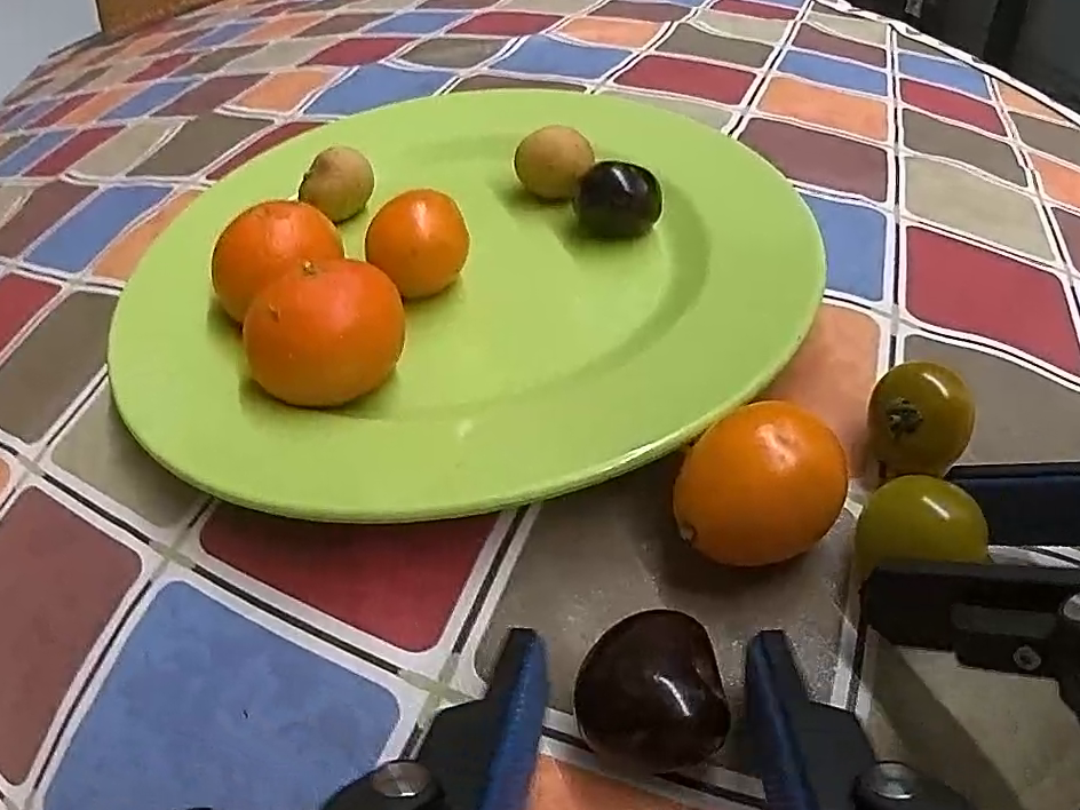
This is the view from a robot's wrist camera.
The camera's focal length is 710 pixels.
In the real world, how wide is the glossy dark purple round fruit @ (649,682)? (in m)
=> Looks like 0.025 meters.
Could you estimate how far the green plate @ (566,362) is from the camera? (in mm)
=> 180 millimeters, roughly.
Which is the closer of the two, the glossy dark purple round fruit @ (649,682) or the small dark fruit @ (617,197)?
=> The glossy dark purple round fruit is the nearer one.
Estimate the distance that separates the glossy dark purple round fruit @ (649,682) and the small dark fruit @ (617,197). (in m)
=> 0.152 meters
